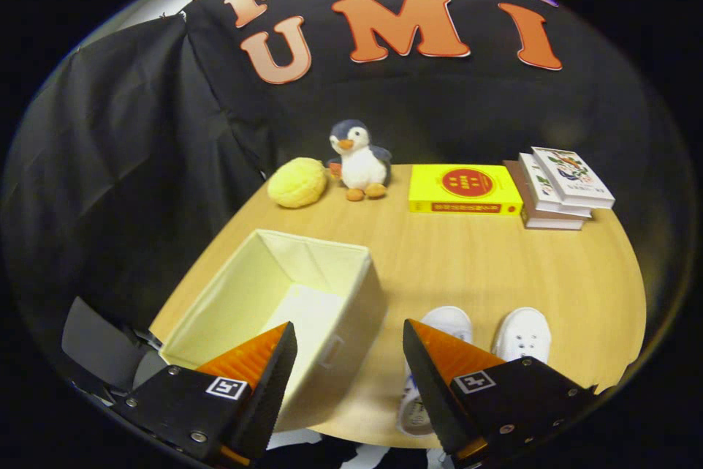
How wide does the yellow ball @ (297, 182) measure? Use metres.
0.174
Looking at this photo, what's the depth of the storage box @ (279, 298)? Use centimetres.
39.1
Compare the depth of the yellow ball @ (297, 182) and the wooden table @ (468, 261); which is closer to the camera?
wooden table
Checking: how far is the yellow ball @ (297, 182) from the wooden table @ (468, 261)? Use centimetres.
44.6
